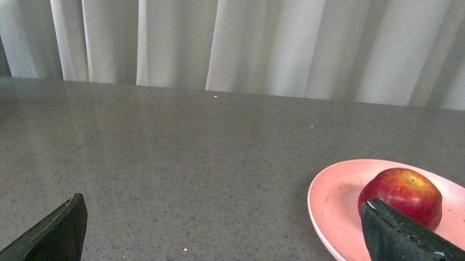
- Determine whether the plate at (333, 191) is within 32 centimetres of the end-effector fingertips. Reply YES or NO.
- NO.
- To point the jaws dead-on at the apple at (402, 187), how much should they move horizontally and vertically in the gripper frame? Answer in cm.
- 22.4 centimetres right; 16.4 centimetres down.
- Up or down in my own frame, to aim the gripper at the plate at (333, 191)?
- Down.
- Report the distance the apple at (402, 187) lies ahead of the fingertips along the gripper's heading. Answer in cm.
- Approx. 21.5 centimetres.
